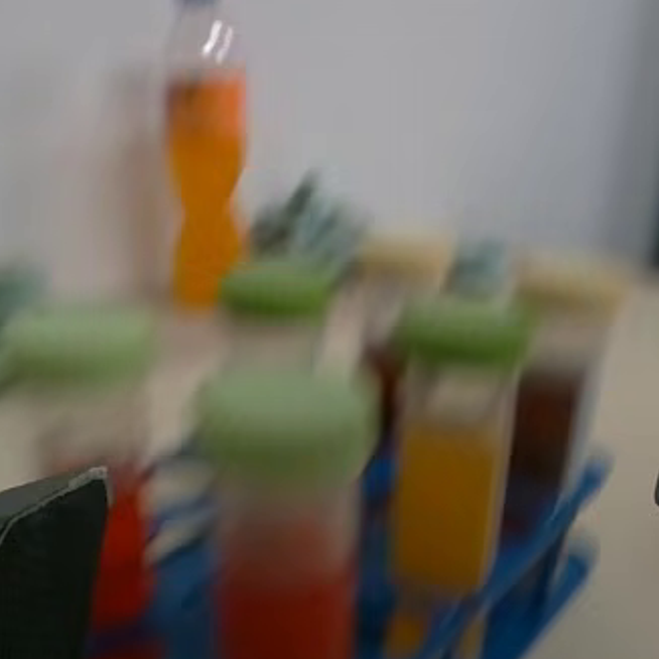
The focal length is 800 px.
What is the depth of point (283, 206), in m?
0.74
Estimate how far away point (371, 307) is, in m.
0.28
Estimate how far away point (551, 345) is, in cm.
24.4
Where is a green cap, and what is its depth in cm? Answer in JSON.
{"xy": [273, 424], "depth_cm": 13.8}
